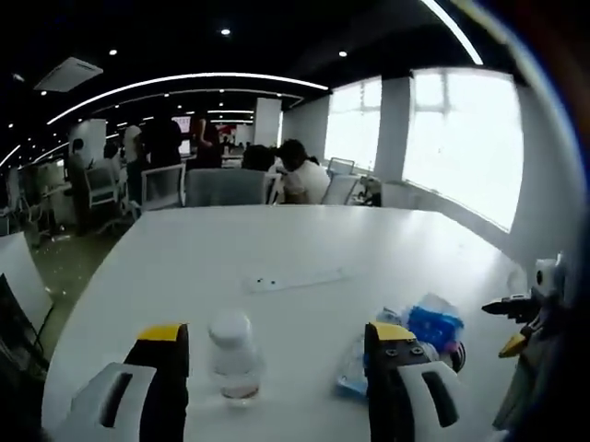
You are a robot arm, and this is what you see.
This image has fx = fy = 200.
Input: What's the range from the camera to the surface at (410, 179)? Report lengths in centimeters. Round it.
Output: 222 centimeters.
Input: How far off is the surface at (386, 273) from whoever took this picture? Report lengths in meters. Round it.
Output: 0.45 meters.
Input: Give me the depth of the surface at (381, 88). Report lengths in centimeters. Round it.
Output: 228 centimeters.
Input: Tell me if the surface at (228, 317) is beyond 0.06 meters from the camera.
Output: Yes.
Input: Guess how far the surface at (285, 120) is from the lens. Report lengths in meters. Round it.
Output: 5.42 meters.
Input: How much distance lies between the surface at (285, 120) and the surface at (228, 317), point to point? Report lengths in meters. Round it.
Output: 6.38 meters.
